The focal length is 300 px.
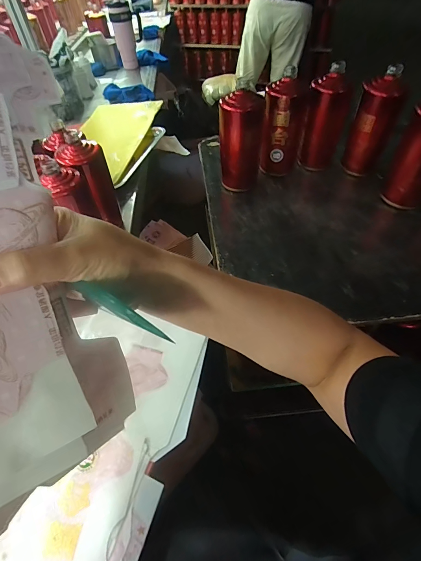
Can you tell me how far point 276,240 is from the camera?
21.54 inches

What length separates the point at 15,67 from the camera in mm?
198

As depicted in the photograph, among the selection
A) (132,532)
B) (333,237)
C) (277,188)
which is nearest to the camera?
(132,532)

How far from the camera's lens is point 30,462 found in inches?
7.13

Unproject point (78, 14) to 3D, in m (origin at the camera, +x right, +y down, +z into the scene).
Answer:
(-0.752, -1.510, 1.718)

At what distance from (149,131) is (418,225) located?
0.73 m

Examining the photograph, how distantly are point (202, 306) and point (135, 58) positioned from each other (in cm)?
144.8

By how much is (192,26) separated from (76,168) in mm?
1968

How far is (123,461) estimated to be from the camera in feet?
1.18

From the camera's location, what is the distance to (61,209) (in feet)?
0.71

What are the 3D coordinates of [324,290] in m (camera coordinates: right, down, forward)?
(0.177, 0.015, 0.472)

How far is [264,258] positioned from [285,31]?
5.505 ft

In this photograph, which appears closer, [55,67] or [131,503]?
[131,503]

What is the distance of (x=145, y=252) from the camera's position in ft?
0.75

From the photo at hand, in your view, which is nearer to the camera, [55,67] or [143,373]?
[143,373]

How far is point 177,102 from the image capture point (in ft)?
4.49

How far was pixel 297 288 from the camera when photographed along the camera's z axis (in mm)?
477

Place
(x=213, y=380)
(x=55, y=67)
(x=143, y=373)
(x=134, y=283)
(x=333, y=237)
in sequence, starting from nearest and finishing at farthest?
1. (x=134, y=283)
2. (x=143, y=373)
3. (x=333, y=237)
4. (x=213, y=380)
5. (x=55, y=67)

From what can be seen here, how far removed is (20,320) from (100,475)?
0.26 meters

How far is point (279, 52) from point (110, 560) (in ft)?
7.11

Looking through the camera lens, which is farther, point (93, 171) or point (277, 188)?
point (277, 188)

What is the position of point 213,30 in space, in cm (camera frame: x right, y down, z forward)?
(1.8, -156.5, 188.9)

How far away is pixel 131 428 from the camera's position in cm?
38.3
